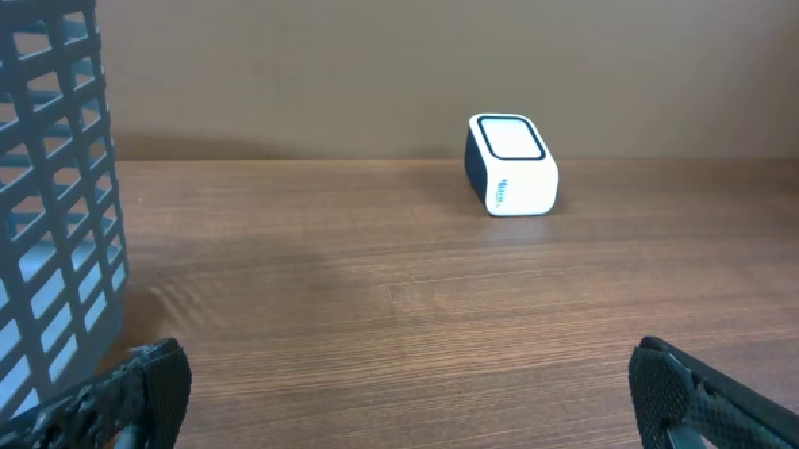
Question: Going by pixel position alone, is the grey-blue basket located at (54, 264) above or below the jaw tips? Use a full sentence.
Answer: The grey-blue basket located at (54, 264) appears above the jaw tips in the camera image.

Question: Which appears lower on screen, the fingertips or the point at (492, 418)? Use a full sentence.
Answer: The point at (492, 418) is lower in the photo.

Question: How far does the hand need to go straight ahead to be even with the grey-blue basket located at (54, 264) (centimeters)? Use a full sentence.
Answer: Projected onto the approach axis, the distance from the fingertips to the grey-blue basket located at (54, 264) comes to 11.3 cm.

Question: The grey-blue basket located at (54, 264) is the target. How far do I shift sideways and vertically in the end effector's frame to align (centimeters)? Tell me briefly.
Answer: You'd move 18.2 cm to the left and 5.1 cm down.

